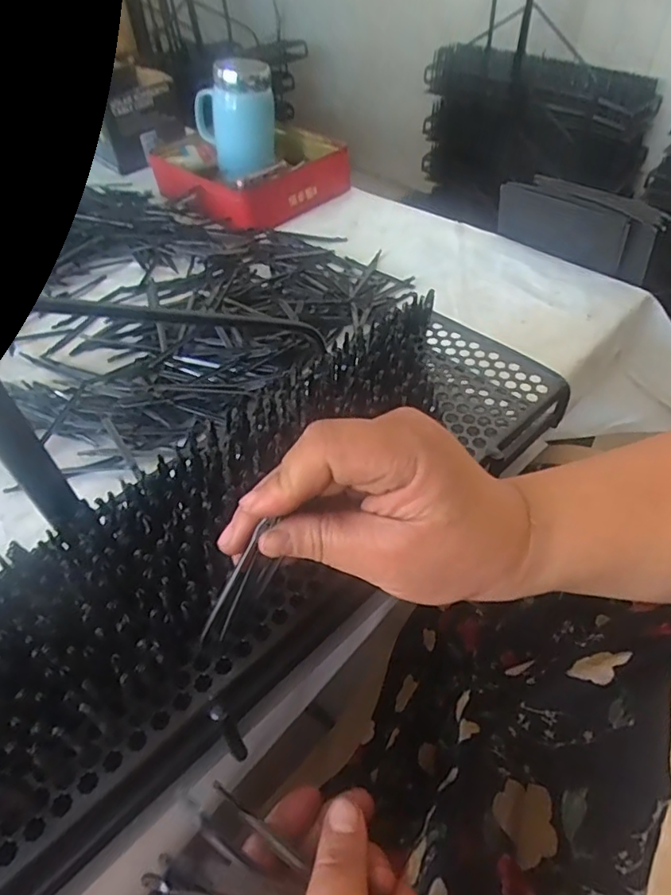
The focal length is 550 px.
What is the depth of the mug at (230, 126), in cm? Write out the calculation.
Edges: (234, 57), (234, 181)
Actual size ≈ 17.9 cm
Size in pixels = 181 − 57 = 124 px
Depth = focal length × actual size / size in pixels = 550 × 17.9 / 124 = 79.4 cm
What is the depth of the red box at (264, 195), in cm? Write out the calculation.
Edges: (156, 185), (350, 166)
Actual size ≈ 28.5 cm
Size in pixels = √((350 − 156)² + (185 − 166)²) = 195 px
Depth = focal length × actual size / size in pixels = 550 × 28.5 / 195 = 80.4 cm
